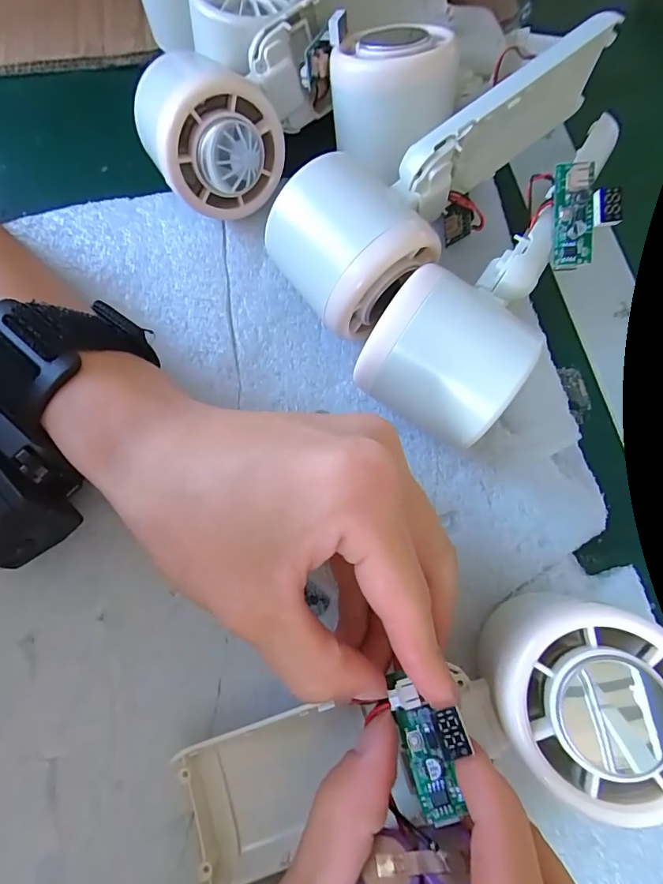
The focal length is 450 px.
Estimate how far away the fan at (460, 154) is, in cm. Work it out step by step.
Opposite edges: (614, 11), (318, 316)
Real size ≈ 18.9 cm
Size in pixels = sqrt((614 - 318)^2 + (316 - 11)^2) = 425 px
Depth = focal length * real size / size in pixels = 450 * 18.9 / 425 = 20.0 cm
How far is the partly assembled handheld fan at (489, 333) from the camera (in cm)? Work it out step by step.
Opposite edges: (609, 115), (407, 420)
Real size ≈ 15.3 cm
Size in pixels = sqrt((609 - 407)^2 + (420 - 115)^2) = 366 px
Depth = focal length * real size / size in pixels = 450 * 15.3 / 366 = 18.8 cm
